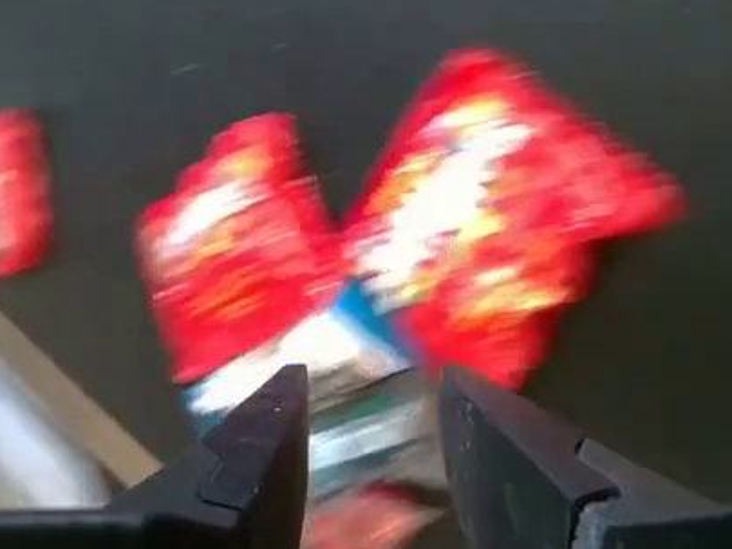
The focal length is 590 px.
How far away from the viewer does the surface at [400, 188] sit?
17 cm.

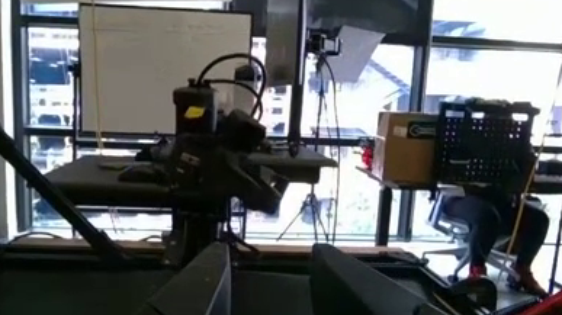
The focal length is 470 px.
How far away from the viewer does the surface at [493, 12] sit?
376 cm.

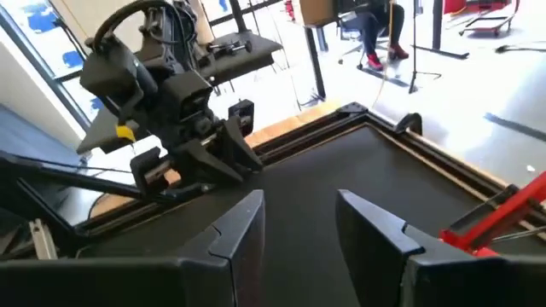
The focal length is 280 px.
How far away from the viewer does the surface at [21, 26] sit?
262 cm.

